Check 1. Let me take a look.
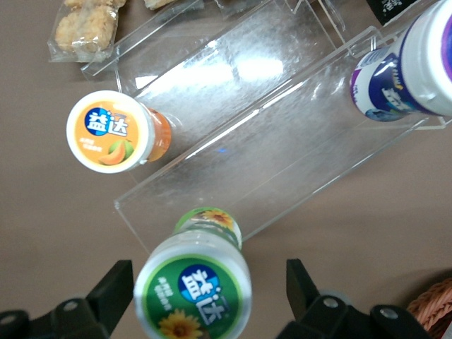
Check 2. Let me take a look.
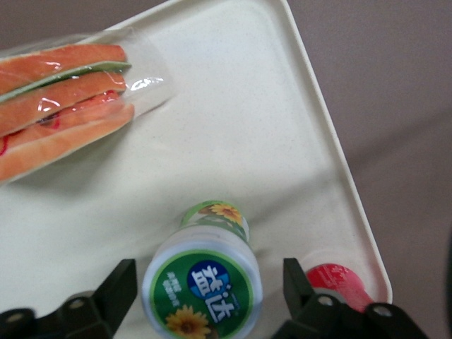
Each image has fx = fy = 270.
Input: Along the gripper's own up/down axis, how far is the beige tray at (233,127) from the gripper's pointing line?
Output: 78 millimetres up.
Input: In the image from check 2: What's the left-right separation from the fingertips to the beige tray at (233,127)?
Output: 13 millimetres right.
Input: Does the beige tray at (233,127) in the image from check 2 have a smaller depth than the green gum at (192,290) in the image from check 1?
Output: No.
